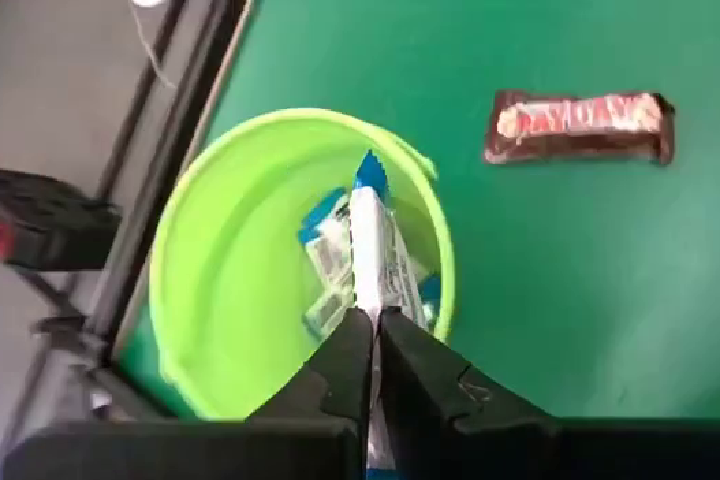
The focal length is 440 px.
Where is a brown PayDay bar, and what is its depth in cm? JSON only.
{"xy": [614, 125], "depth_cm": 22.1}
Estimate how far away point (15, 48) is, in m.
1.82
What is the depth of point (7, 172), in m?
1.56
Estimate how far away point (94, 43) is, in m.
1.62
